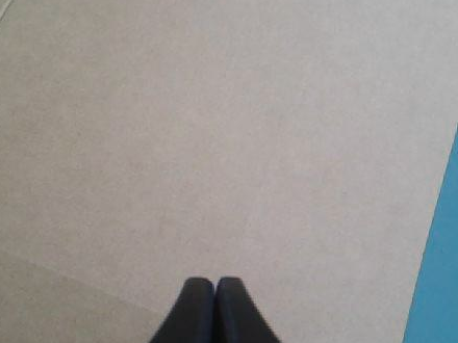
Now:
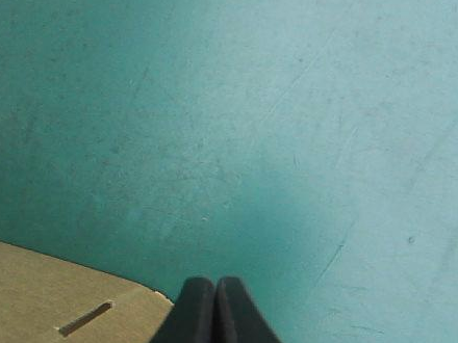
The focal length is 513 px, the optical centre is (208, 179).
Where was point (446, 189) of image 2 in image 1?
[414, 21]
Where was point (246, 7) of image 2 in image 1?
out of view
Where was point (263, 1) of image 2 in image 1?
out of view
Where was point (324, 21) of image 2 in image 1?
out of view
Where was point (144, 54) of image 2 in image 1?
out of view
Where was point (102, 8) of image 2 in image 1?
out of view
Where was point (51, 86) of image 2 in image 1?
out of view
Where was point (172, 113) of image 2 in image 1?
out of view
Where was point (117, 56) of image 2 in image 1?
out of view
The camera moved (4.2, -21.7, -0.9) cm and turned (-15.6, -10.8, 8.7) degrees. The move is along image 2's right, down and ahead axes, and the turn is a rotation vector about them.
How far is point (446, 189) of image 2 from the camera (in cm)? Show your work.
In image 1: (414, 21)
Lens distortion: small
With the camera's turn undone = (414, 21) rotated by (15.6, 10.8, -8.7) degrees = (535, -228)
Disparity in y = -228 - 189 = -417 px
Pixels from centre = -228 - 179 = -407 px
Depth = (focal length × move down - pixels from centre × move ahead) / disparity = (513 × (-21.7) - (-407) × (-0.9)) / (-417) = (-11132.1 - 366.3) / (-417) = -11498.4 / (-417) = 27.6 cm
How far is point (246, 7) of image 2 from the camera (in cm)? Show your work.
In image 1: out of view, so can't triangulate
Depth ≈ 29.1 cm
